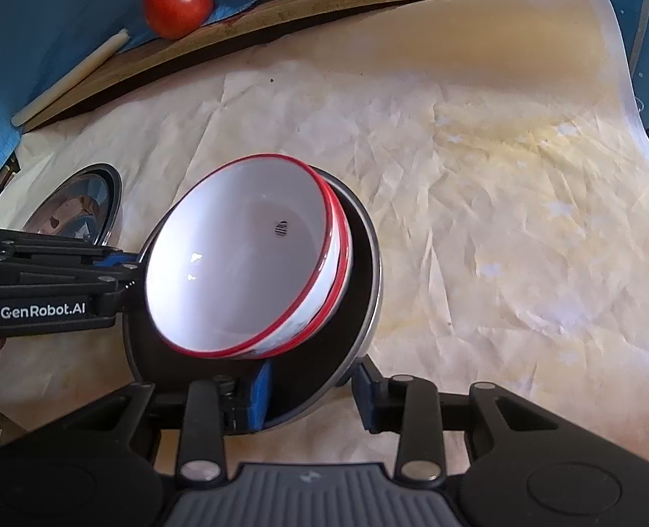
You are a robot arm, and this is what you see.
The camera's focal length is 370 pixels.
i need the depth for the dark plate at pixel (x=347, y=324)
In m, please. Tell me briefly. Depth: 0.122 m.
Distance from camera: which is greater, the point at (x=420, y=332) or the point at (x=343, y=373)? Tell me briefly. The point at (x=420, y=332) is further away.
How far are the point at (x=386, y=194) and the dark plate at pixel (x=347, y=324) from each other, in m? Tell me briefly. I'd say 0.118 m.
